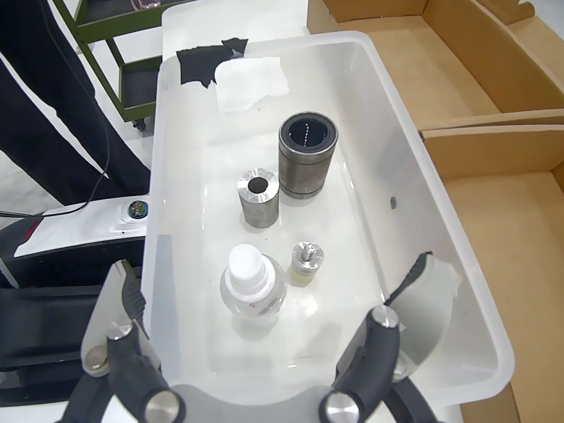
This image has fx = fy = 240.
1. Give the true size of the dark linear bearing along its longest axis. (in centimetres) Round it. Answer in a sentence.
At its longest, the dark linear bearing measures roughly 8 centimeters.
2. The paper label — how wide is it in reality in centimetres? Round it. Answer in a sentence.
The real width of the paper label is roughly 5 centimeters.
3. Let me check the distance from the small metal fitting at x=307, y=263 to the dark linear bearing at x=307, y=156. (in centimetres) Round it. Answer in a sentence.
The 3D distance between the small metal fitting and the dark linear bearing comes to 9 centimeters.
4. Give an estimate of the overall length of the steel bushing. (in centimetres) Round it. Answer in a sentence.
At full length, the steel bushing measures close to 6 centimeters.
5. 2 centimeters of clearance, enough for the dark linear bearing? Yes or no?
no
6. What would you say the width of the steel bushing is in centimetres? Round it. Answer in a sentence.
The physical width of the steel bushing comes out to 3 centimeters.
